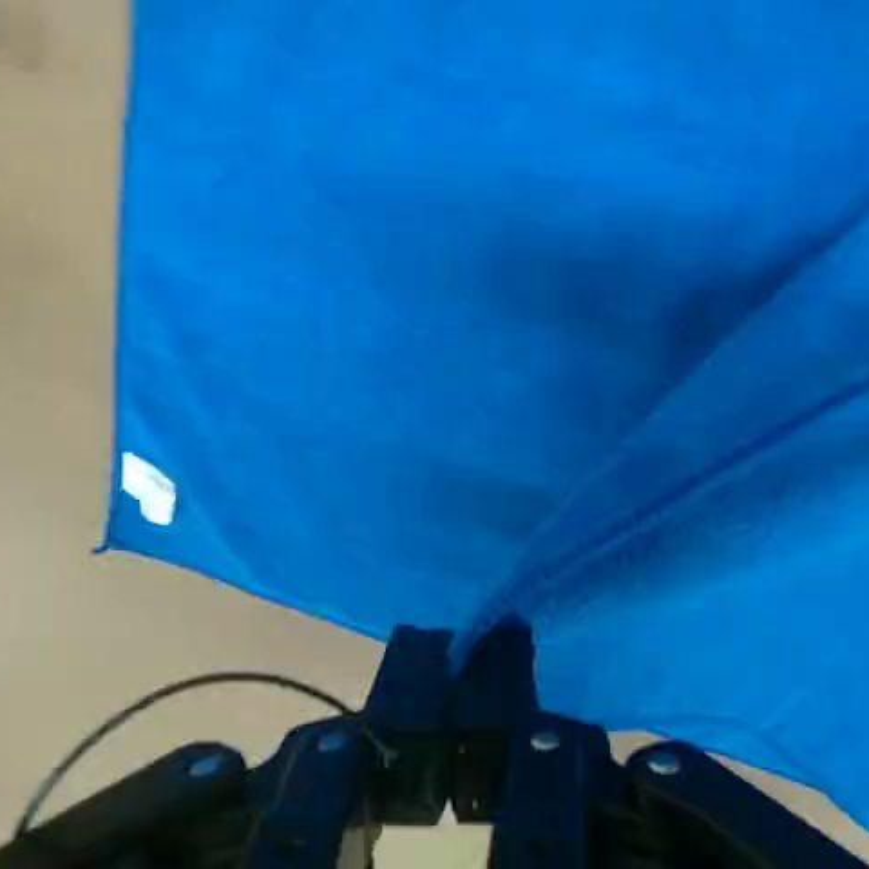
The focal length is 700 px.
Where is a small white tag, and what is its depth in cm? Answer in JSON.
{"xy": [142, 478], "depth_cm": 33.5}
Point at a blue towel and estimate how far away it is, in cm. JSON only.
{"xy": [639, 326], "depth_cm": 26.6}
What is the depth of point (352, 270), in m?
0.275
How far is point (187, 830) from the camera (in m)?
0.091
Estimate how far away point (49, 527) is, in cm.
36.1
